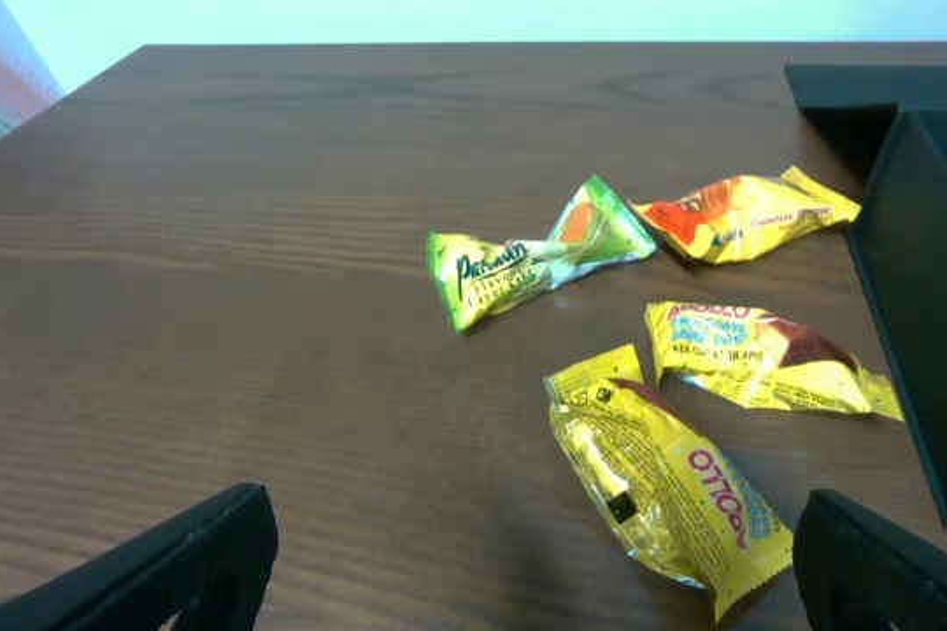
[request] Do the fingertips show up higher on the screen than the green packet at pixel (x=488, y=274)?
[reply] No.
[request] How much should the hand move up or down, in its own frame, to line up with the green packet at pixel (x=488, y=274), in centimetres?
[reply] 3.7 centimetres down.
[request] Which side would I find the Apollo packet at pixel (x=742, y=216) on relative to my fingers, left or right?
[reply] Right.
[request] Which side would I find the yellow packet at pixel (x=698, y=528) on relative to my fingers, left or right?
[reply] Right.
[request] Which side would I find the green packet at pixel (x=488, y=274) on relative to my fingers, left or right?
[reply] Left.
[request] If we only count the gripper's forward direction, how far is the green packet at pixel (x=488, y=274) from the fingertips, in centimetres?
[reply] 20.2 centimetres.
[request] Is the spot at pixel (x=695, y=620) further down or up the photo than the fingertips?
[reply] Down.
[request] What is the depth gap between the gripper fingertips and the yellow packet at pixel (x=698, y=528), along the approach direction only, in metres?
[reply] 0.075 metres.
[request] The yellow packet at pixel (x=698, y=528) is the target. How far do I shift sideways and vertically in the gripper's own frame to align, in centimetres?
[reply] 6.0 centimetres to the right, 8.2 centimetres down.
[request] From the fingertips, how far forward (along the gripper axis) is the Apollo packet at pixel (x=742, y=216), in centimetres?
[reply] 23.3 centimetres.
